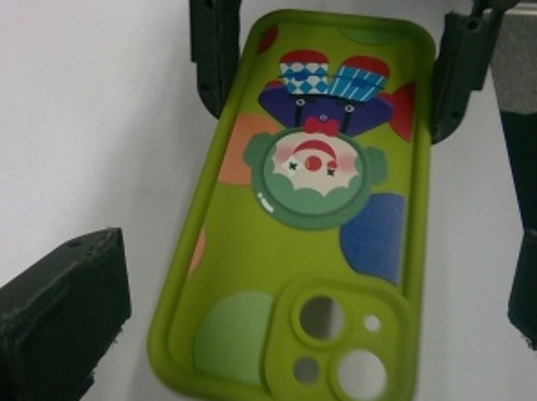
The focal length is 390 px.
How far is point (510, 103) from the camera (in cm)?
94.9
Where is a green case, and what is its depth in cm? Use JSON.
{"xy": [284, 336], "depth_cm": 10.7}
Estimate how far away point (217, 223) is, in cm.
12.3
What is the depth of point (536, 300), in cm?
8.1
